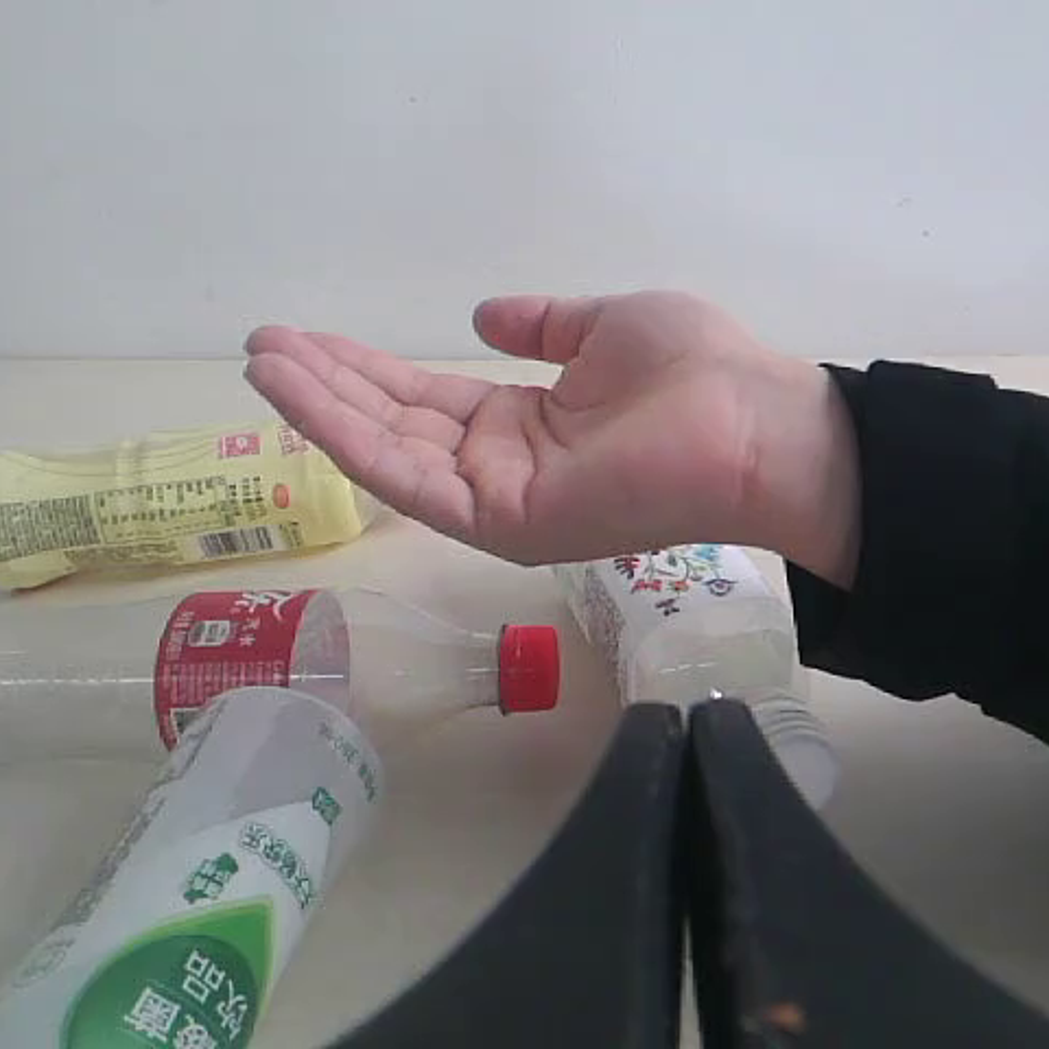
With respect to the red cap near (527, 645), is the printed label near (226, 639) on the right or the left as seen in the photo?
A) right B) left
-> B
Compared to the red cap near (527, 645), does the yellow bottle near (186, 497) lie to the left or the right in this wrist-camera image?
A) left B) right
-> A
Is the measured width of the red cap near (527, 645) below 4 cm?
A) No B) Yes
-> B
